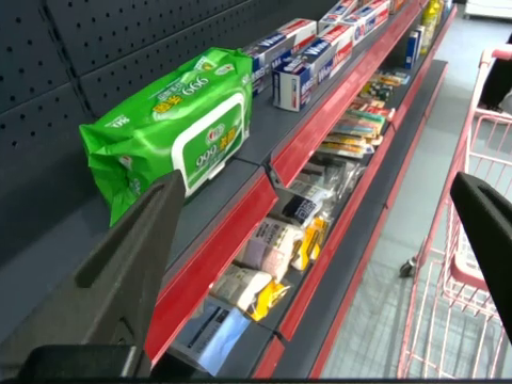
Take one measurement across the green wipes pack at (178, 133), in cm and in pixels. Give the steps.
True size ≈ 19.0 cm
Endpoints: (96, 183), (251, 91)
Size in the image = √((251 − 96)² + (183 − 91)²) = 180 px
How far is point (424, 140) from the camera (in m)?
1.958
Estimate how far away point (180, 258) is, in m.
0.321
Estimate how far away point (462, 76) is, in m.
2.512
